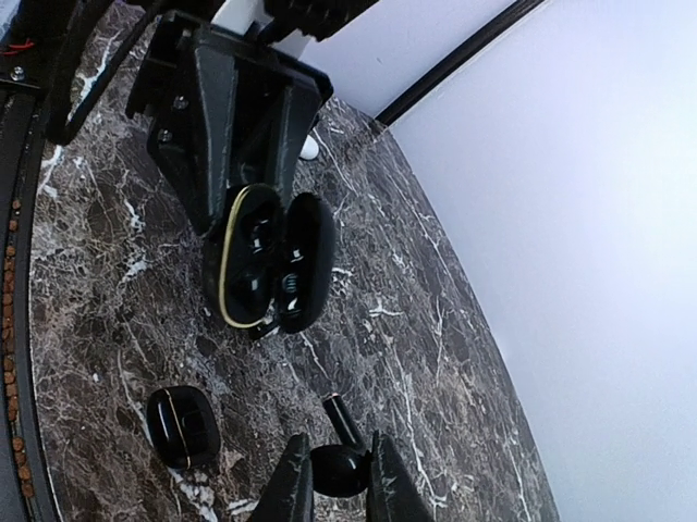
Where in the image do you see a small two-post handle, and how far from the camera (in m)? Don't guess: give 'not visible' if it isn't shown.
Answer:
not visible
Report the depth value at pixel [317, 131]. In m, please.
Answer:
Approx. 0.582 m
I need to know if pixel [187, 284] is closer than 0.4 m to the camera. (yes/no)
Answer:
Yes
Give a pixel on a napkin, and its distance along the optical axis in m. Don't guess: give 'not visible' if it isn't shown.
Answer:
not visible
